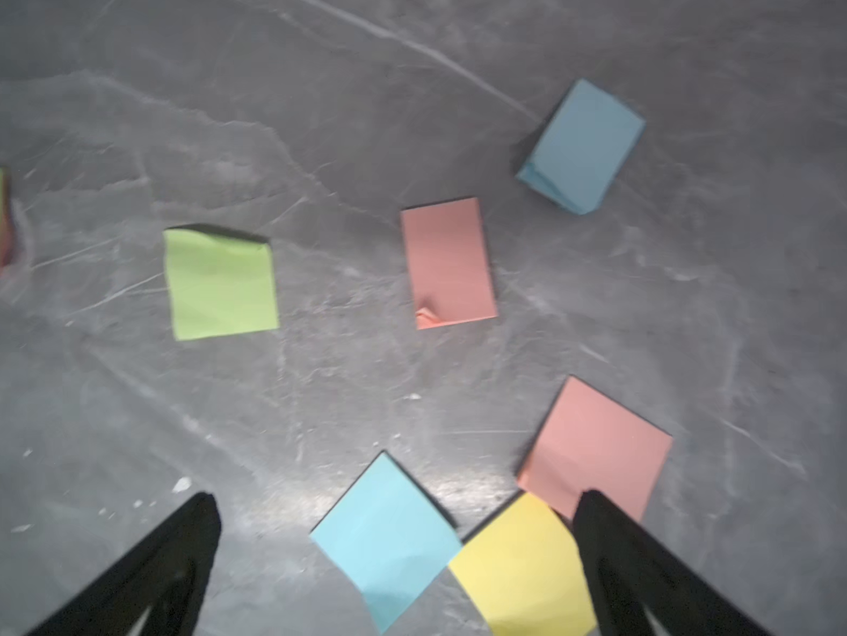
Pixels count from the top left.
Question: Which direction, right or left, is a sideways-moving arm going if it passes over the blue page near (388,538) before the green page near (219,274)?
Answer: left

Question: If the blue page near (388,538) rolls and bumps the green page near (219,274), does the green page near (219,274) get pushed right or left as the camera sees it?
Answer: left

